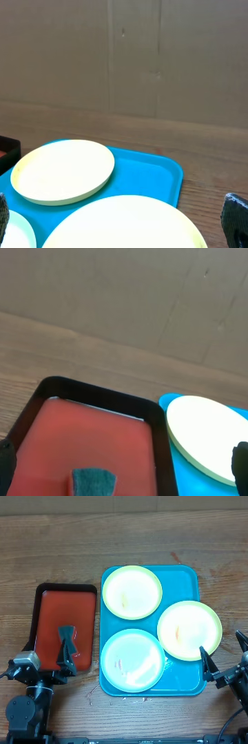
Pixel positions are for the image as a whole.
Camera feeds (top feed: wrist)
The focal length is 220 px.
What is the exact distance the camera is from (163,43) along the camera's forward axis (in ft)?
1.816

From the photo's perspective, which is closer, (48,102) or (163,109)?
(163,109)

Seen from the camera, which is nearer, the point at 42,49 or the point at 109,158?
the point at 109,158

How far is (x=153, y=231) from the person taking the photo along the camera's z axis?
290mm

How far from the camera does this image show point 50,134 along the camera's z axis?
1.847 ft

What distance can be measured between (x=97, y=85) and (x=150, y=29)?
220mm

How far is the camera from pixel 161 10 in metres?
0.528

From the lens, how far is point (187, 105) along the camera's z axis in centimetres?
58.8

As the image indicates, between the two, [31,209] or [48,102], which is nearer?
[31,209]

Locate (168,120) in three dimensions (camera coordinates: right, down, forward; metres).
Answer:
(0.119, -0.008, 0.610)

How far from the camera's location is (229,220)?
91 millimetres

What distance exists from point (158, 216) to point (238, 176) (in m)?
0.180

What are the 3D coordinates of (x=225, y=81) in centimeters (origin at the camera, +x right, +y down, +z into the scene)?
(23.8, -9.9, 53.3)

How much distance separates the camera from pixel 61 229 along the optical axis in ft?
0.909

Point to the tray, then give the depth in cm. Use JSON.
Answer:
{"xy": [160, 171], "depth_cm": 40.6}

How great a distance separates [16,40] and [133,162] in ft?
1.925

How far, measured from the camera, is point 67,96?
725 mm

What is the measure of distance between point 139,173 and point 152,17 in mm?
375
